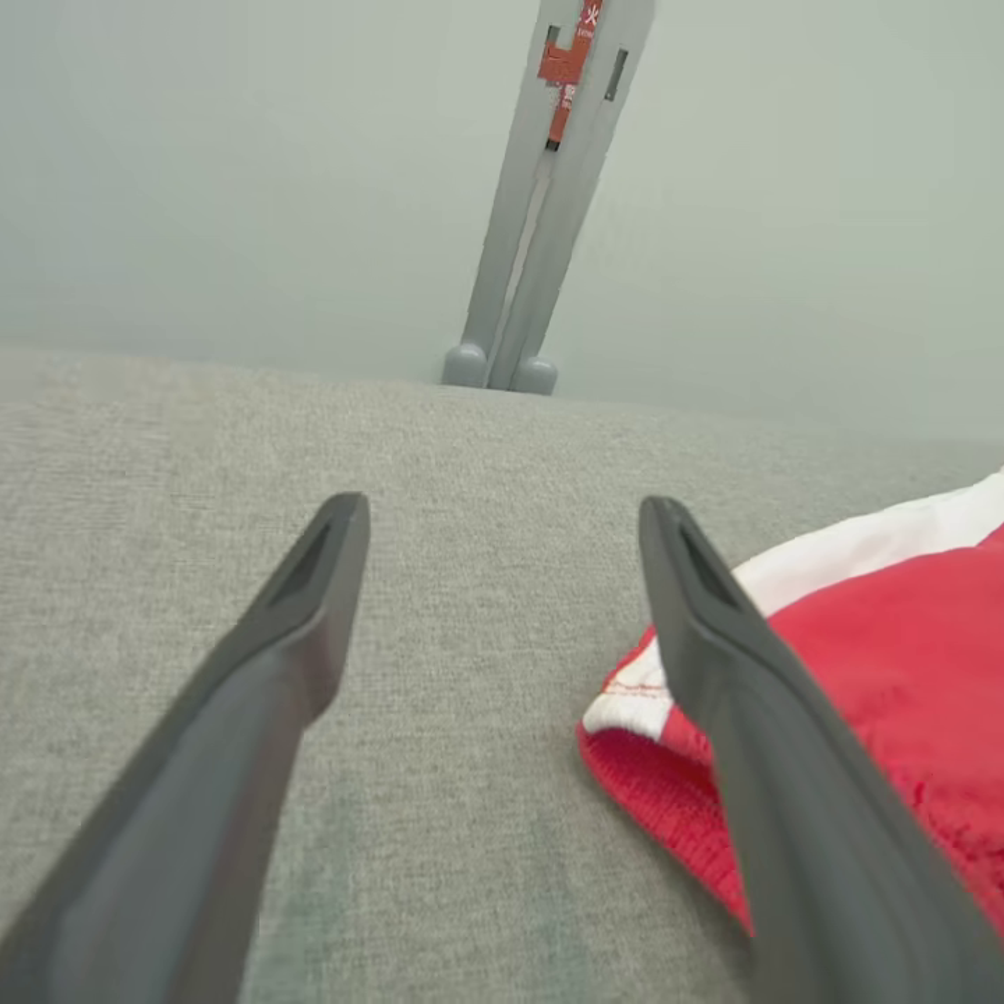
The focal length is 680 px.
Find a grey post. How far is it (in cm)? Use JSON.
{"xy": [552, 197], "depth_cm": 56.1}
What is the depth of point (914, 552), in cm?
26.0
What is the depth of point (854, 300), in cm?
67.6
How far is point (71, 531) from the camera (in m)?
0.201
